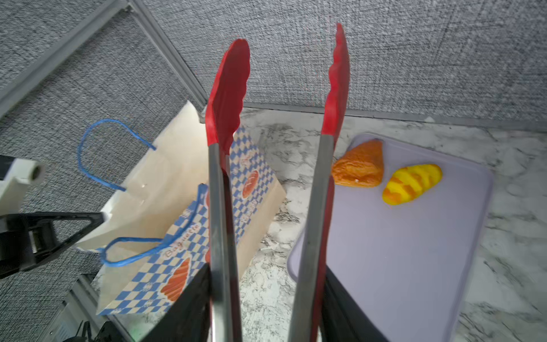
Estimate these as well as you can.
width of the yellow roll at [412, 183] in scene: 6.1 centimeters.
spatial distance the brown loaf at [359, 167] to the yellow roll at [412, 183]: 9.9 centimeters.
